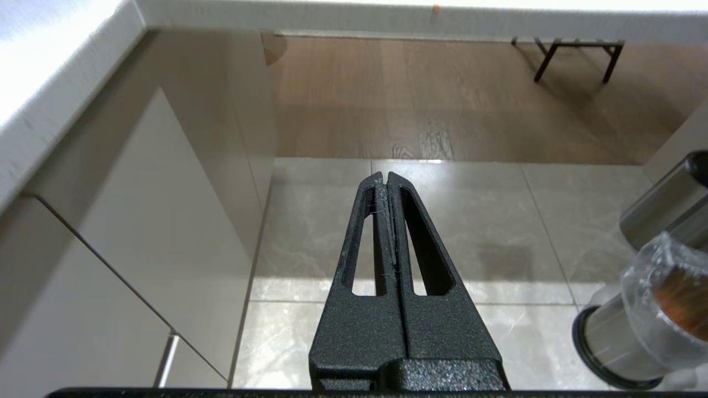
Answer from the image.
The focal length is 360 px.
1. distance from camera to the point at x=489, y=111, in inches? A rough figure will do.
68 inches
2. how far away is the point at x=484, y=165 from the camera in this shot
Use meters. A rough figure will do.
1.48 meters
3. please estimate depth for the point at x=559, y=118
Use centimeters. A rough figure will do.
171 centimeters
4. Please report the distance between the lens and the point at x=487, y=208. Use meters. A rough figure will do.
1.33 meters
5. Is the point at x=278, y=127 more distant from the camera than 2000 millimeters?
No
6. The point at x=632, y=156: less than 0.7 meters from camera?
No
